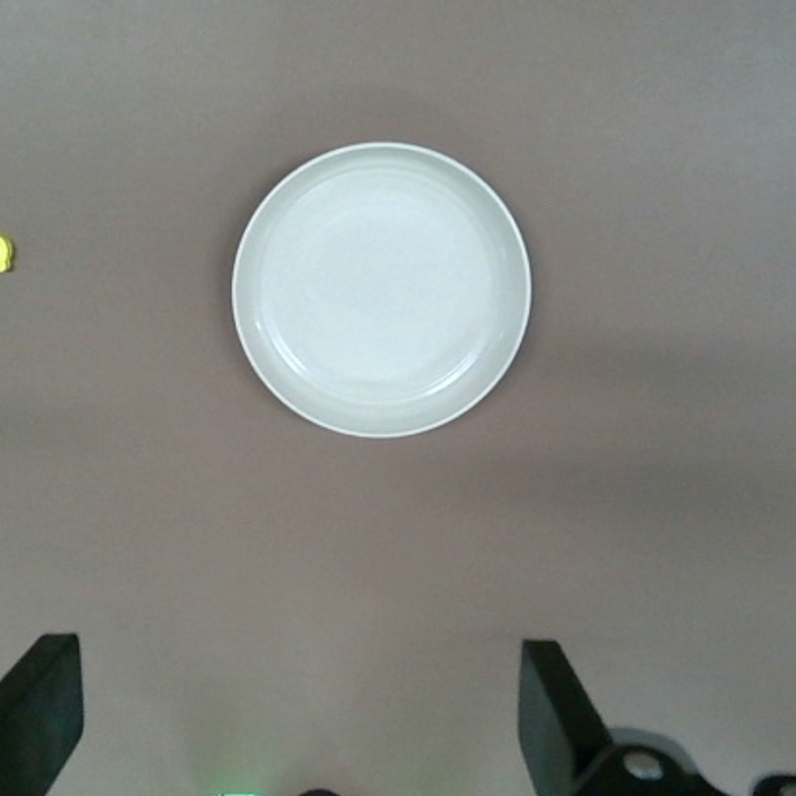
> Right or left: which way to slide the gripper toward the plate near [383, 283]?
Right.
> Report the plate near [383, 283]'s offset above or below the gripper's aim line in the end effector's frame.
0.087 m up.
